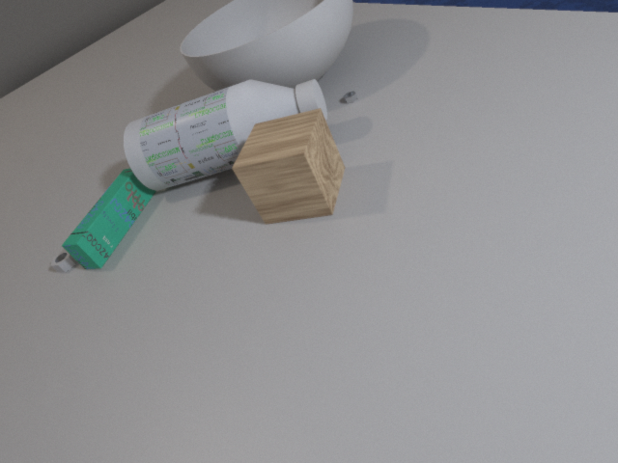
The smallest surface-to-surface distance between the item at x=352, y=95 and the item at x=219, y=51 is 0.033 m.
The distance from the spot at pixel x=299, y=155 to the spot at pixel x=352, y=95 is 0.142 m.
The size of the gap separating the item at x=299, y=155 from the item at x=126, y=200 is 0.126 m.
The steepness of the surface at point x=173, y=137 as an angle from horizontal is 51°.
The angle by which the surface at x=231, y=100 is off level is 25°.
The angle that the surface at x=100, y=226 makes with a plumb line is 0°.
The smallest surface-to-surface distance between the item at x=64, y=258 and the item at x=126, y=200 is 0.016 m.
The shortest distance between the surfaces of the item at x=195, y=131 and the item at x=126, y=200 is 0.008 m.
